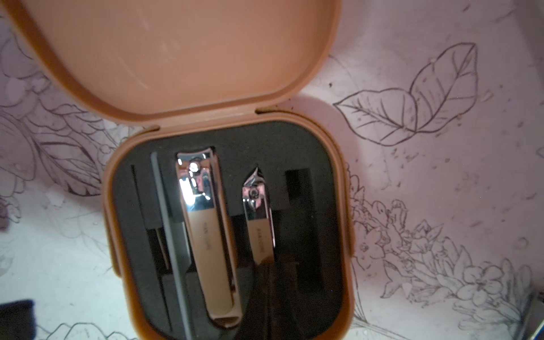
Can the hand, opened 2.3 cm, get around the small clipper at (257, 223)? yes
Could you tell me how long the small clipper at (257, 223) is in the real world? 3.9 cm
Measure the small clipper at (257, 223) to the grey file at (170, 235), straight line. 4.0 cm
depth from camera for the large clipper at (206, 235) 8.5 cm
